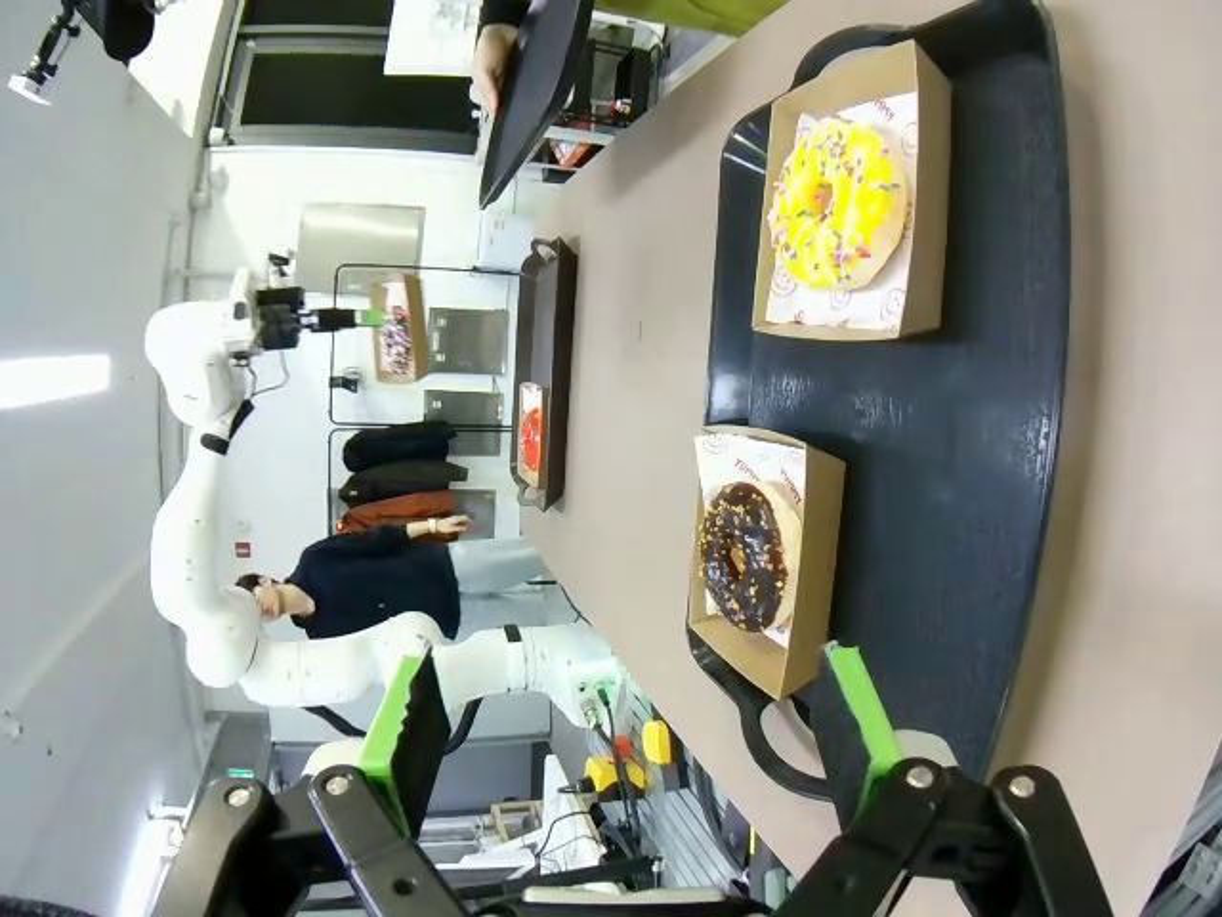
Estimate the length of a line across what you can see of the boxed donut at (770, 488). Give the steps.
Real size ≈ 15.2 cm
Opposite edges: (761, 688), (770, 432)
Size in pixels = √((770 − 761)² + (688 − 432)²) = 256 px
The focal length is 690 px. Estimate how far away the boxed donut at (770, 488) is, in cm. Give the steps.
Depth = focal length × real size / size in pixels = 690 × 15.2 / 256 = 41.0 cm
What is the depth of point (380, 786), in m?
0.096
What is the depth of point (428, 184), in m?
4.103
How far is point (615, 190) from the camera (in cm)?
75.7
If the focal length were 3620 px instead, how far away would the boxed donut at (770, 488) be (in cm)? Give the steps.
Depth = focal length × real size / size in pixels = 3620 × 15.2 / 256 = 214.9 cm
